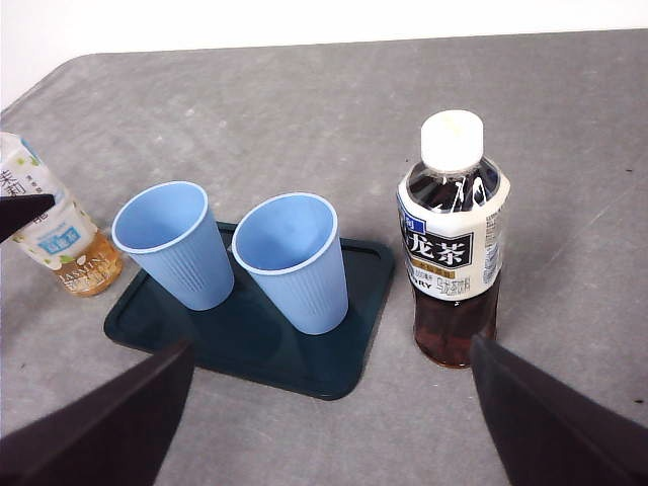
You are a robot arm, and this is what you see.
<question>In terms of actual size, which is smaller: the bottle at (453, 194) or the white cap at (453, 132)?
A: the white cap
B: the bottle</question>
<answer>A: the white cap</answer>
<question>Is the tray at (244, 339) down or up from the bottle, going by the image?
A: up
B: down</question>
<answer>B: down</answer>
<question>Does the blue cup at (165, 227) have to move farther from or closer to the camera to get to the bottle?
A: closer
B: farther</question>
<answer>A: closer</answer>
<question>in the picture, is the white cap at (453, 132) down or up relative to the tray at (244, 339)?
A: up
B: down</question>
<answer>A: up</answer>
<question>Image-space vertical direction needed to move the white cap at (453, 132) onto the blue cup: up or down?
A: up
B: down</question>
<answer>B: down</answer>
